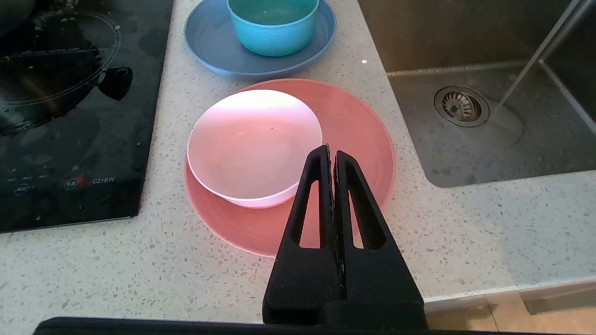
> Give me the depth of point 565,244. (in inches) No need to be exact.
Approximately 11 inches
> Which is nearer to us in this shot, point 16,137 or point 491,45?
Point 16,137
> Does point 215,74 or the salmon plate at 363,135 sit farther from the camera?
Point 215,74
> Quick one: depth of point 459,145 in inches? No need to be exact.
Approximately 24 inches
